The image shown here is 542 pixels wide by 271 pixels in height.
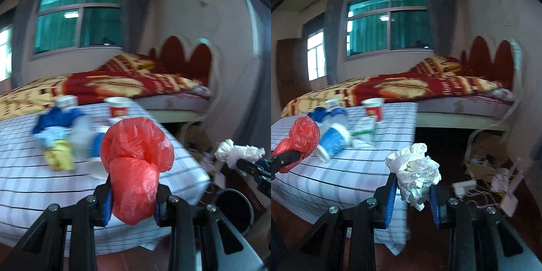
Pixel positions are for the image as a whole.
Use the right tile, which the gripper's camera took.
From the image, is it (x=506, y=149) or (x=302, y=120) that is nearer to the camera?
(x=302, y=120)

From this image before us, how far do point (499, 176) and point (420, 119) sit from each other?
2.113ft

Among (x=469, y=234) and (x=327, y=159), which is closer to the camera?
(x=469, y=234)

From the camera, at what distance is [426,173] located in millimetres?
107

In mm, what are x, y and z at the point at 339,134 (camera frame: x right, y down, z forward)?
(-160, -5, 276)

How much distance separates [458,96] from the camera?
0.663m

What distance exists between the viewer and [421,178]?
0.105 m

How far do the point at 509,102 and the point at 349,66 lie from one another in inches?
93.32

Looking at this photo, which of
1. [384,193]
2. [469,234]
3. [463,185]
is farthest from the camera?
[463,185]

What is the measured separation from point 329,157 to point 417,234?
50.1 centimetres

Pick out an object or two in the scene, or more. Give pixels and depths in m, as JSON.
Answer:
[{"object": "bed blanket", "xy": [451, 85], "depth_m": 0.650}]

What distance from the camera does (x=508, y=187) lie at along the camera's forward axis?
0.565 metres

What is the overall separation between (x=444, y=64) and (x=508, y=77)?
79.8 cm

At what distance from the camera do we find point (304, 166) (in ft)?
0.811

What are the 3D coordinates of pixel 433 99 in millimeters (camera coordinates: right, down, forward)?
(144, -202, 680)

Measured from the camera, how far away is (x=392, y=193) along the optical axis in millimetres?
92

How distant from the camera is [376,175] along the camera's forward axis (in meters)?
0.223

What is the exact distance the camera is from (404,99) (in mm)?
665
